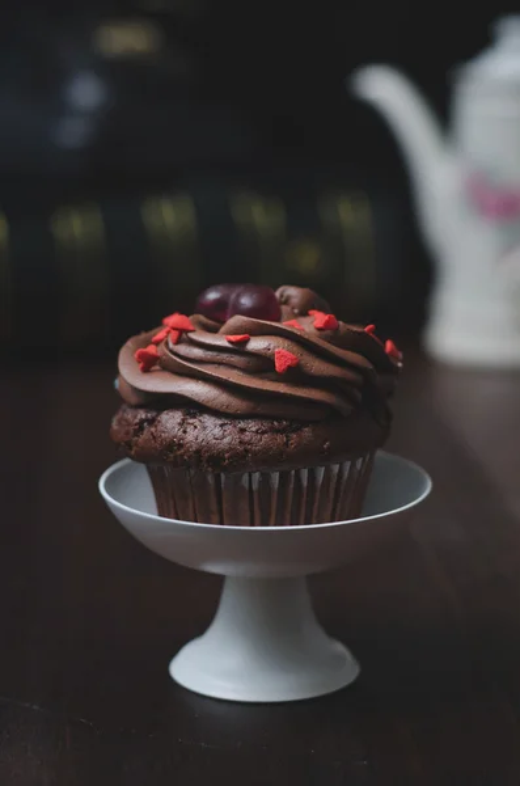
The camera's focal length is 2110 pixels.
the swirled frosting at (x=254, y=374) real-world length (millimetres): 71
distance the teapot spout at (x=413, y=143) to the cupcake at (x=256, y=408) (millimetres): 465
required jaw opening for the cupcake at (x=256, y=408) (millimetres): 70
